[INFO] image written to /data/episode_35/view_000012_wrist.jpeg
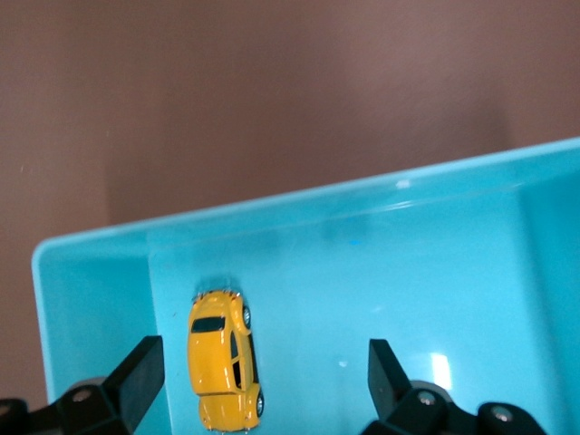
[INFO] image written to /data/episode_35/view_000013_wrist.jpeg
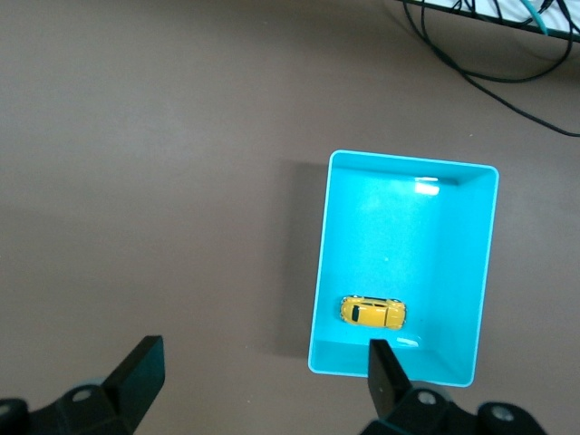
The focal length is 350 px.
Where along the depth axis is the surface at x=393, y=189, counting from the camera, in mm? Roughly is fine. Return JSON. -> {"estimate_mm": 588}
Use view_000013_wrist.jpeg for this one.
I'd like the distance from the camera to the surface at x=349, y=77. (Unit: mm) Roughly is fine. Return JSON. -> {"estimate_mm": 588}
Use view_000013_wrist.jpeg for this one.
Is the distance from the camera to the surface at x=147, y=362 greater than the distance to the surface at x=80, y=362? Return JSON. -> {"estimate": false}
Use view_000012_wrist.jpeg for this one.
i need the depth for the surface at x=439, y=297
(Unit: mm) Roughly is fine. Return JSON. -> {"estimate_mm": 251}
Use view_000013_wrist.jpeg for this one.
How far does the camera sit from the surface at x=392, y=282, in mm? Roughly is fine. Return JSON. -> {"estimate_mm": 593}
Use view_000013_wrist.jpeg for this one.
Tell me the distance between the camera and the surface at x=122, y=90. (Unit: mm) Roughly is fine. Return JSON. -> {"estimate_mm": 588}
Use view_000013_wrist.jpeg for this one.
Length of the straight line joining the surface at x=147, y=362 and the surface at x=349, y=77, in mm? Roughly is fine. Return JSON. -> {"estimate_mm": 562}
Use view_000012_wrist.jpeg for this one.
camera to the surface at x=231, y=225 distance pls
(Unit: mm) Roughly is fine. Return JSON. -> {"estimate_mm": 245}
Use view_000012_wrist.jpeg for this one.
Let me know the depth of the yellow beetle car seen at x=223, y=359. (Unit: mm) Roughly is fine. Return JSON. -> {"estimate_mm": 249}
